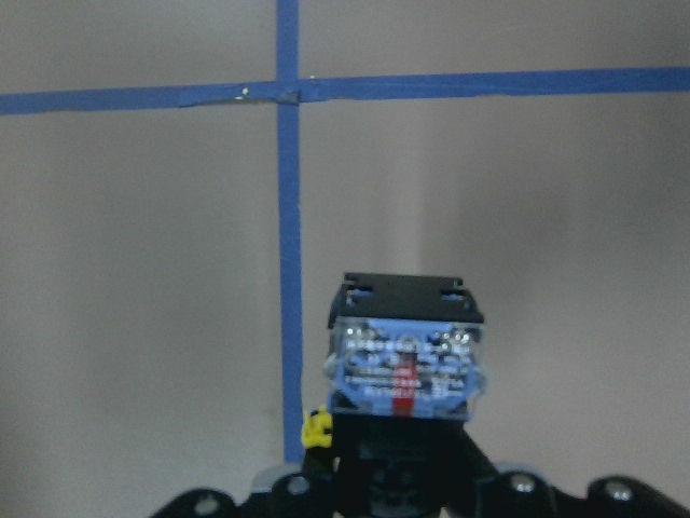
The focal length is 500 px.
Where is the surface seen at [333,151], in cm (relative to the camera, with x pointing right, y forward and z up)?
(-0.6, 22.4, 4.9)

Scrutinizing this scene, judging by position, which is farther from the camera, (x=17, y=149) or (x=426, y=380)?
(x=17, y=149)

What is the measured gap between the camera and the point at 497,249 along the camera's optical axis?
22.0 cm

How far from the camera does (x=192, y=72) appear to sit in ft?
0.748

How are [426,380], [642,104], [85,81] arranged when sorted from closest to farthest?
[426,380]
[642,104]
[85,81]

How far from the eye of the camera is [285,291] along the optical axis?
233mm

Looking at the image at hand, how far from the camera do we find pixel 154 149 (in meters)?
0.233

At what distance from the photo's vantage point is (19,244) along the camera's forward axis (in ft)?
0.804

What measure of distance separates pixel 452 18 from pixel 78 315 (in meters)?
0.222

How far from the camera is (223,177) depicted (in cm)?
23.1

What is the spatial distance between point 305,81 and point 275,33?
25 mm

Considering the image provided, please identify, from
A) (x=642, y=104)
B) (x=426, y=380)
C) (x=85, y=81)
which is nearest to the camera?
(x=426, y=380)

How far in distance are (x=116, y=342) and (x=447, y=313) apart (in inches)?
7.61

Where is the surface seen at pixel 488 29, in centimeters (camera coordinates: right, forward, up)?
(6.0, 21.2, 9.8)

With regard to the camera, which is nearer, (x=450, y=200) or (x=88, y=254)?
(x=450, y=200)

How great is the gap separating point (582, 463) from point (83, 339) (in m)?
0.242

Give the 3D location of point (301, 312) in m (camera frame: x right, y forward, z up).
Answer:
(-0.021, 0.233, -0.024)

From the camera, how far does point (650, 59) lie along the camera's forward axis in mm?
206

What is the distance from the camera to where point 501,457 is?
0.749 feet

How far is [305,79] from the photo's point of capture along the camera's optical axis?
222 millimetres

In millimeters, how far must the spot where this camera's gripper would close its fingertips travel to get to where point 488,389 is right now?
84

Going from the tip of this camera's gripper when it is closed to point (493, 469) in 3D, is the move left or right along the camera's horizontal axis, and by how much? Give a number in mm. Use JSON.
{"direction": "right", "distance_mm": 23}

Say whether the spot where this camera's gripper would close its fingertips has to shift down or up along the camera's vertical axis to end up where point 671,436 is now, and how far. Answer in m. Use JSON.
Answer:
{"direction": "down", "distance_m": 0.020}

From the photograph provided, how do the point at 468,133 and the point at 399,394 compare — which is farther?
the point at 468,133

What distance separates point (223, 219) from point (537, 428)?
0.564 ft

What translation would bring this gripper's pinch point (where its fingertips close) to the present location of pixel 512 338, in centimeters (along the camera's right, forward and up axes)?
(6.2, 6.3, 2.3)
